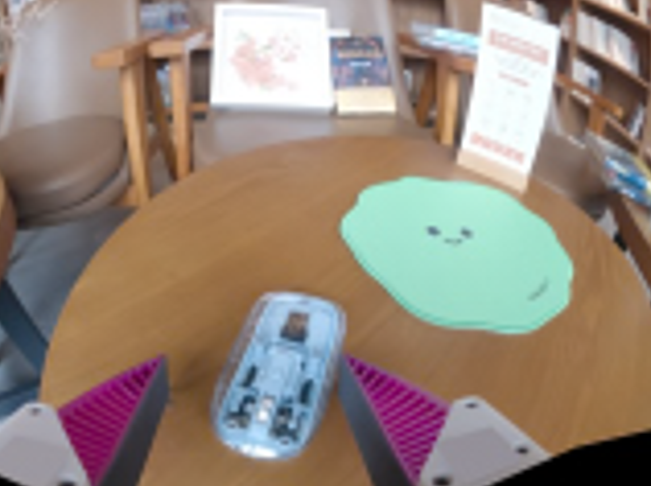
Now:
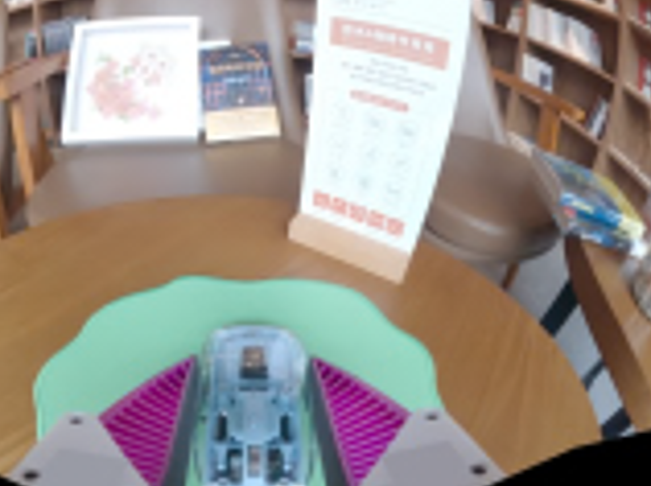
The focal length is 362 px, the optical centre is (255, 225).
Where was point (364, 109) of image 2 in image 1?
[505, 83]
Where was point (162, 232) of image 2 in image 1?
[375, 153]
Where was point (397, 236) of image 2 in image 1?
[520, 163]
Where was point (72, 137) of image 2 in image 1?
[219, 100]
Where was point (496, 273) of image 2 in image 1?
hidden
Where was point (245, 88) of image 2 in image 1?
[367, 71]
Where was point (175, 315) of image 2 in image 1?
[411, 194]
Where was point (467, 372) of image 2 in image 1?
[568, 239]
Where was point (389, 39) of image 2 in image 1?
[519, 46]
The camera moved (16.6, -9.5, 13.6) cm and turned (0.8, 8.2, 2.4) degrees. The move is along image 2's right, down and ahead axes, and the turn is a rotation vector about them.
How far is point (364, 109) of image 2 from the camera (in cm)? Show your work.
In image 1: (505, 83)
Lens distortion: too large to triangulate
Depth: about 23.5 cm
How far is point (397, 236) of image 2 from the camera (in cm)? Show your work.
In image 1: (520, 163)
Lens distortion: too large to triangulate
Depth: about 27.3 cm
